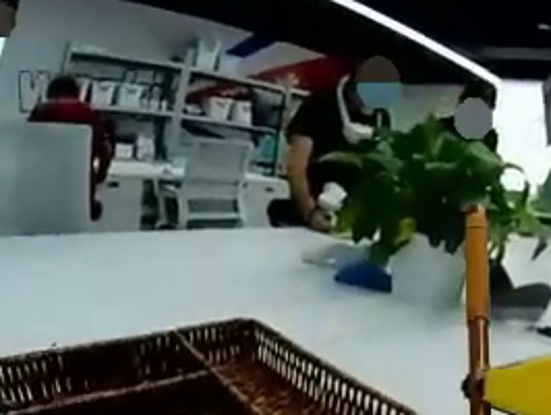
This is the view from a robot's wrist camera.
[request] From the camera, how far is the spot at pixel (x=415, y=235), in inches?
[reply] 26.8
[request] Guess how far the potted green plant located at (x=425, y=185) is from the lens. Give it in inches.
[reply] 24.9
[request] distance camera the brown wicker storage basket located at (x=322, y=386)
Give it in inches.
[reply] 15.0
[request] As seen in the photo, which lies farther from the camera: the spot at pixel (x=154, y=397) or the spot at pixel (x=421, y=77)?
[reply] spot at pixel (x=421, y=77)
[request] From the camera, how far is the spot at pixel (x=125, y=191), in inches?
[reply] 108.6
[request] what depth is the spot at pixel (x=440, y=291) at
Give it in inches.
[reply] 27.1
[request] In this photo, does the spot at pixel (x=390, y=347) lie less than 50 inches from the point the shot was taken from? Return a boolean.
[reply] true
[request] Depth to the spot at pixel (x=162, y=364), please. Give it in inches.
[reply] 16.2
